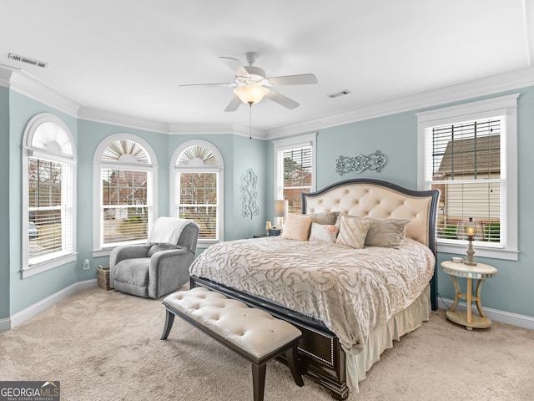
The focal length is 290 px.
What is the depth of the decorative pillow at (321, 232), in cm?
381.2
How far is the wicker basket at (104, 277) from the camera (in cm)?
445.7
